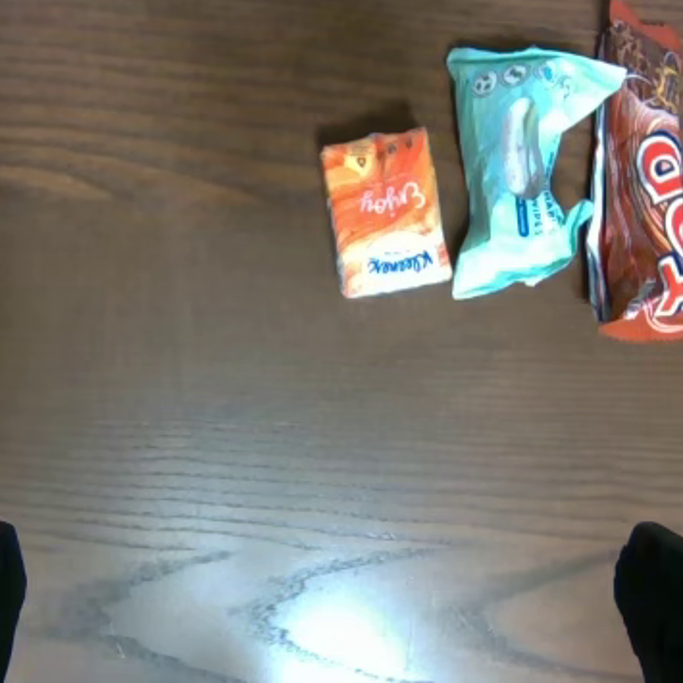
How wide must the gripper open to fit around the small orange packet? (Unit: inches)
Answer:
about 1.9 inches
